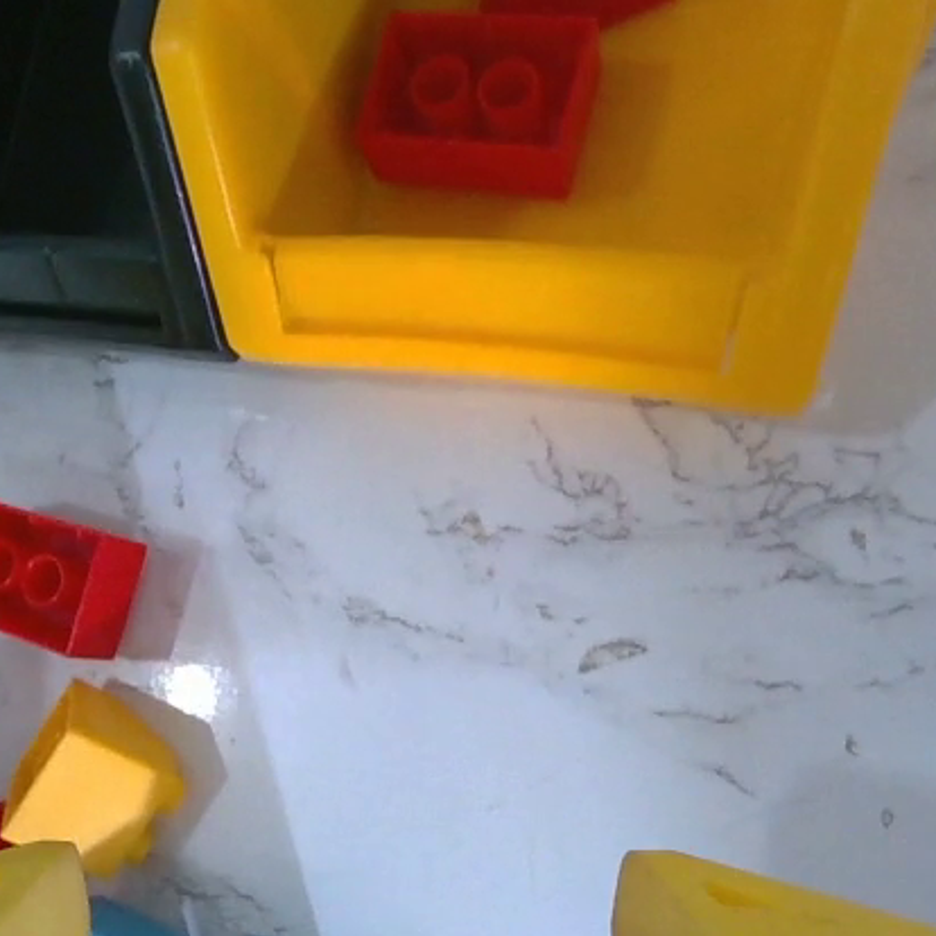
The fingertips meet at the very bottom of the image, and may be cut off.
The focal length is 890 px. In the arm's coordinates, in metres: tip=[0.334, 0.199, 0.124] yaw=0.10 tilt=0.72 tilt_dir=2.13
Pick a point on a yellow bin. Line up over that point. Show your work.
Yellow bin: pixel (505, 317)
Going straight down, the gripper lands at: (534, 811)
Error right in the picture ≈ 0.006 m, after correcting for the viewing angle (in raw pixels, the point is left of the landing spot)
Error up in the picture ≈ 0.096 m
Picture right, in the arm's axes = (cos(yaw), sin(yaw)) = (cos(0.10), sin(0.10)) = (0.995, 0.100)
Picture up, in the arm's axes = (-sin(yaw), cos(yaw)) = (-0.100, 0.995)
Move = error right · picture right + error up · picture up = 0.006 · (0.995, 0.100) + 0.096 · (-0.100, 0.995) = (-0.004, 0.096) m
Goal = tip + move = (0.334, 0.199) + (-0.004, 0.096) = (0.330, 0.295) m
Length of the move = √((-0.004)² + 0.096²) = 0.096 m
Lined up already (within 0.02 m)? 0.096 ≥ 0.02, so no
